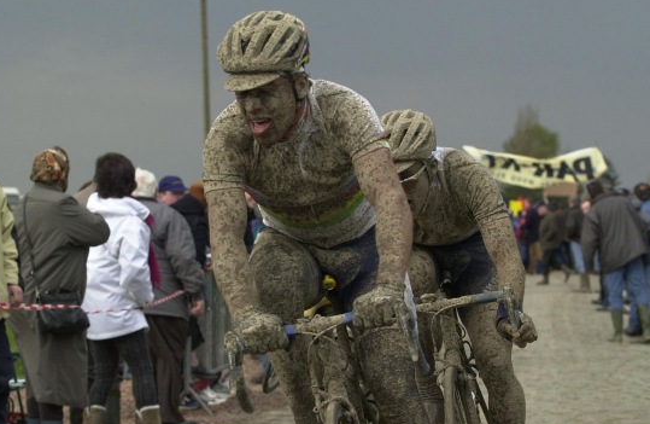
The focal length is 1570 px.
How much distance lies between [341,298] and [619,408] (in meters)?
7.74

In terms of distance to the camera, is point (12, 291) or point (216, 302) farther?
point (216, 302)

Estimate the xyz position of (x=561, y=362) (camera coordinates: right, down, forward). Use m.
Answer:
(2.79, 1.78, 18.54)

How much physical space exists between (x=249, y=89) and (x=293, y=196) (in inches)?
22.6

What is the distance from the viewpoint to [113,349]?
1145cm

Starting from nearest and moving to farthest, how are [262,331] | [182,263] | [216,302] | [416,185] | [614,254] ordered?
[262,331] < [416,185] < [182,263] < [216,302] < [614,254]

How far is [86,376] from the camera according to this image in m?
10.4

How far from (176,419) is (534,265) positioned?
1394 inches

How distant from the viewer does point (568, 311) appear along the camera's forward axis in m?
28.7

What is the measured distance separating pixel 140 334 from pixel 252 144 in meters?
5.72

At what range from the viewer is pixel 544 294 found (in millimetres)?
34953

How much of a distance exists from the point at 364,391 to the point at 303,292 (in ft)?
1.62

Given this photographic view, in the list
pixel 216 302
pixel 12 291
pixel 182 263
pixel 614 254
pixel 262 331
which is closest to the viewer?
pixel 262 331

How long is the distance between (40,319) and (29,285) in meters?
0.36

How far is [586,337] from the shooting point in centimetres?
2263

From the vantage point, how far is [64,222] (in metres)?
10.4

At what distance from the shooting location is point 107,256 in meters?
11.6

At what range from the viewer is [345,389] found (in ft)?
19.6

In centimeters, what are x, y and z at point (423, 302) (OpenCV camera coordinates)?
(47, 43, 739)

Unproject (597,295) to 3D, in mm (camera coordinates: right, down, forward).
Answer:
(5853, 1788, 33819)

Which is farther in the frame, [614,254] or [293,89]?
[614,254]

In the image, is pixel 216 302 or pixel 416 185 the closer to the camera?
pixel 416 185

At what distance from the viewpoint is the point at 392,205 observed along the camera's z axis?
563 cm
